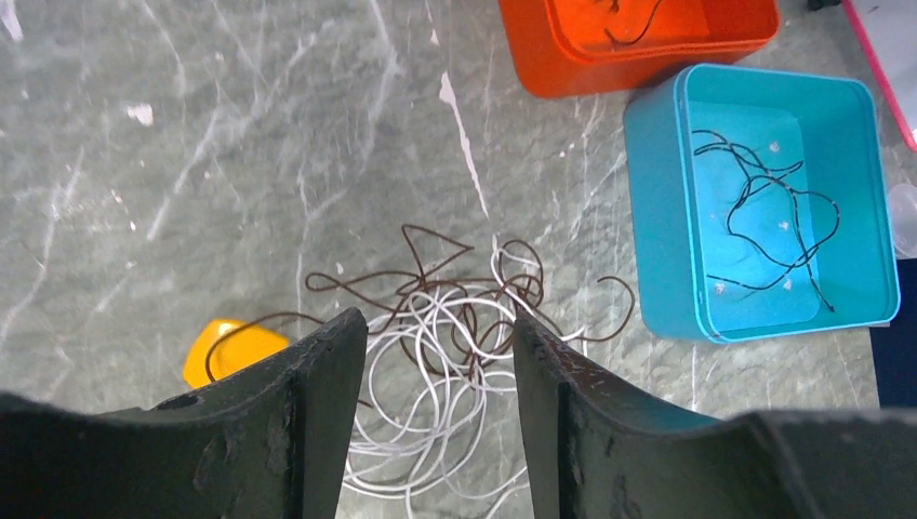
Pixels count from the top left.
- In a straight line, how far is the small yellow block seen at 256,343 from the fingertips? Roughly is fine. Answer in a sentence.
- From the end effector fingertips to the small yellow block seen at 256,343 it is 14 cm.
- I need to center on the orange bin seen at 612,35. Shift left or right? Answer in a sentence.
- To reach the orange bin seen at 612,35, the hand has to go right.
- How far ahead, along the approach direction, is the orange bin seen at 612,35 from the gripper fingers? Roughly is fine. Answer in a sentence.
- Only counting the approach direction, the orange bin seen at 612,35 is forward of the fingertip plane by 28 cm.
